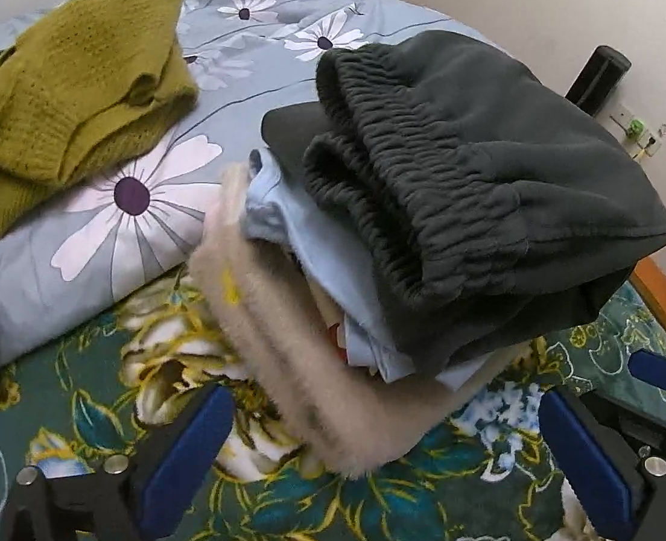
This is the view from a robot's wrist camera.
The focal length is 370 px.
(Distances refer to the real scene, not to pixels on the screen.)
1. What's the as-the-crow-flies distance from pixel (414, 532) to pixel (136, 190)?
roughly 14.1 inches
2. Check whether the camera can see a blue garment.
yes
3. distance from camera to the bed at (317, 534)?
roughly 8.4 inches
